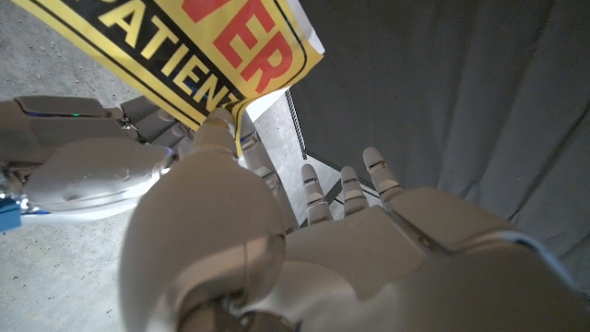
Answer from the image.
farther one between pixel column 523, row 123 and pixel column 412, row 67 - Pixel column 412, row 67.
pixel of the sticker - column 188, row 51
